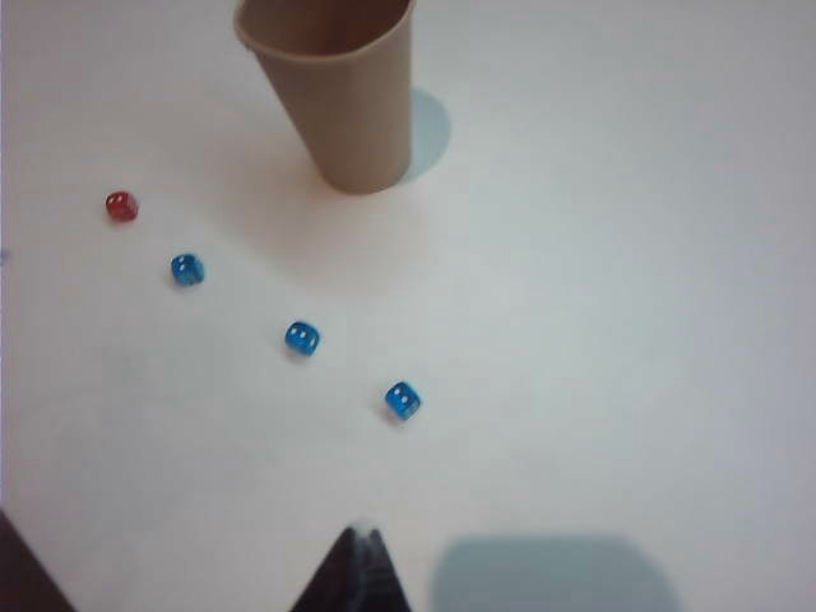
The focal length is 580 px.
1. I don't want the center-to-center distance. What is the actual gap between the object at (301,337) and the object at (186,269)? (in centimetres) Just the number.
6.0
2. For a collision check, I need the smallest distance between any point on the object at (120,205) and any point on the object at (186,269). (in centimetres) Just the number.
5.0
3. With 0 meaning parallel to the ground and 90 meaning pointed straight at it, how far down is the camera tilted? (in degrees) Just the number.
62
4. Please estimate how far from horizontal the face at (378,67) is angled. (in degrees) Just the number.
80
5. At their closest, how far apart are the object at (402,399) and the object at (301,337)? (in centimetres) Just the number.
4.2
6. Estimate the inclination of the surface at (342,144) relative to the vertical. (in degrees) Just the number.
7
